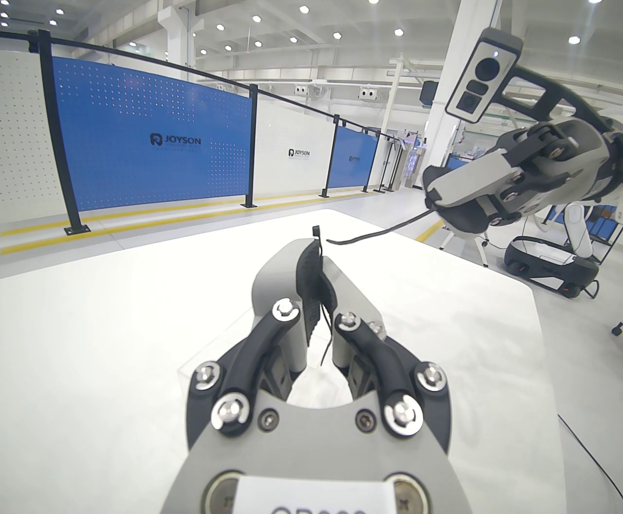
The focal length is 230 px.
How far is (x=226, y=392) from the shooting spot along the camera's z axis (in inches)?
2.58

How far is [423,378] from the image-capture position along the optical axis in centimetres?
7.0

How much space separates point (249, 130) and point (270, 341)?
8.596ft

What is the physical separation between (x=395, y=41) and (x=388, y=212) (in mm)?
3875

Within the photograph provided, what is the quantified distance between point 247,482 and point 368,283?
38.3 centimetres

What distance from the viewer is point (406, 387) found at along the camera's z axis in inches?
2.61

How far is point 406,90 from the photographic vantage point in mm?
4914

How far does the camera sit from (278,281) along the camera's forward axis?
106 millimetres

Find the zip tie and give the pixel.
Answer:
[374, 234]

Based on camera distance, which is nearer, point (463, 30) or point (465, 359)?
point (465, 359)

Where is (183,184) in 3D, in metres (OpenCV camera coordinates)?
(-1.183, -0.649, 2.035)

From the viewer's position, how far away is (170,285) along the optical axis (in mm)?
316

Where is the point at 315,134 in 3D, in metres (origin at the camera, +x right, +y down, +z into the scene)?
(-0.016, -1.625, 3.038)

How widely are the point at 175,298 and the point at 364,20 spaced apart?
600.2 cm

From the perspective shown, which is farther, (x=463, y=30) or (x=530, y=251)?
(x=463, y=30)

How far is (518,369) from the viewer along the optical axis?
279 millimetres

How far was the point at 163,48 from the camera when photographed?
4299mm

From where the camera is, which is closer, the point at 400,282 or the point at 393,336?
the point at 393,336
